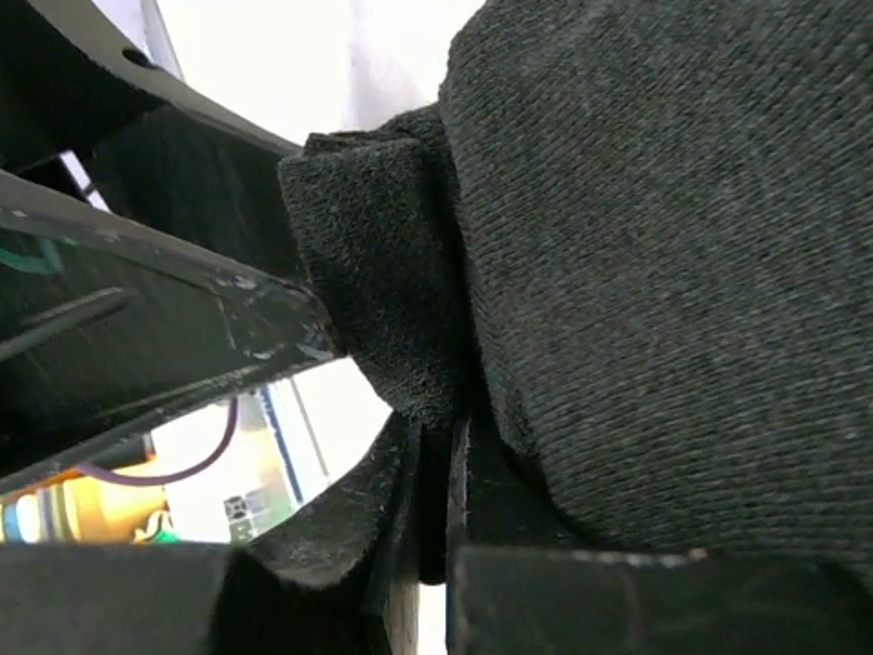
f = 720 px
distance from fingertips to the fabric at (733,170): 8.9cm.
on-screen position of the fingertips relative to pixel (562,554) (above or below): Above.
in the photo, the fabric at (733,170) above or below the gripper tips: Above.
